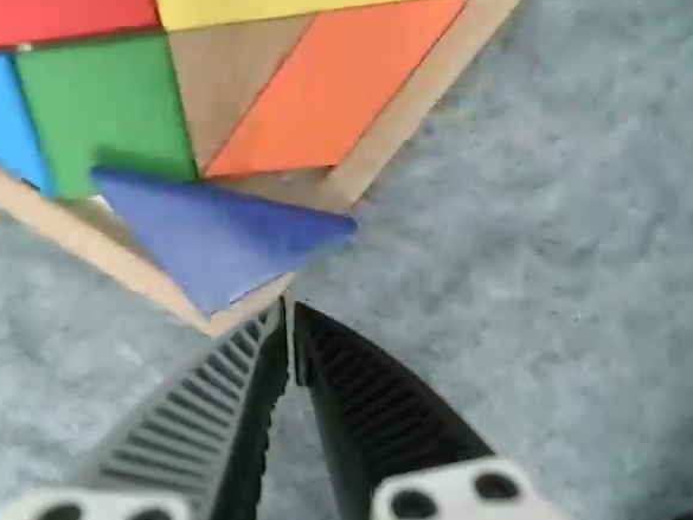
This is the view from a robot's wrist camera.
### For the blue triangle at (220, 236) and point (665, 487), whose distance to the camera is larger?
A. the blue triangle at (220, 236)
B. point (665, 487)
B

### I want to know how far the square wooden tray at (421, 87) is from the camera.
A. 4.9 inches
B. 2.6 inches
C. 0.7 inches
D. 1.3 inches
A

### Point (315, 231) further away than point (454, 488)?
A. Yes
B. No
A

